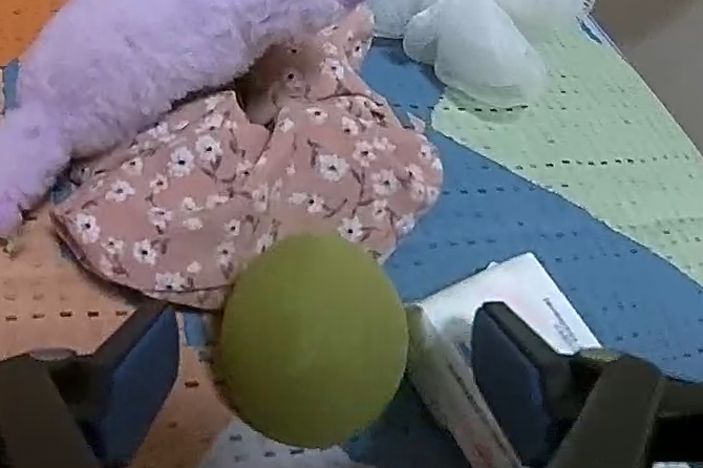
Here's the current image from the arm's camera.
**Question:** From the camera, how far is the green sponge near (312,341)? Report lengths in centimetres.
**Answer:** approx. 14.2 cm

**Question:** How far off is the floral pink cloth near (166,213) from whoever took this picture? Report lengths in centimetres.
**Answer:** approx. 16.5 cm

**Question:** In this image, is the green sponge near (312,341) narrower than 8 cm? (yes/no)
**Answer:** yes

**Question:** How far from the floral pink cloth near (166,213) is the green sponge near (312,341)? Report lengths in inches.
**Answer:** approx. 1.7 in

